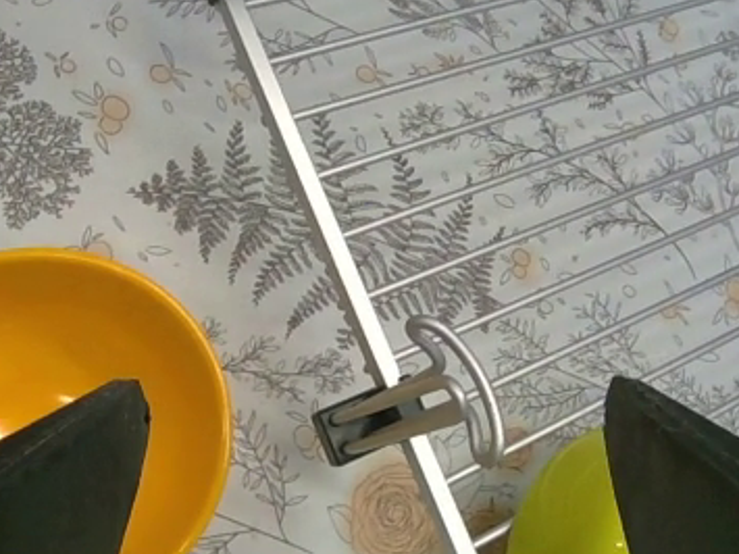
Operator: From the wrist camera's view, toward which side should the yellow-orange bowl at column 9, row 336 be moved to get in line with the gripper?
Robot: right
Operator: Would the gripper fingertips overshoot the yellow-orange bowl at column 9, row 336 given a forward move of 20 cm? Reply YES or NO.
Robot: YES
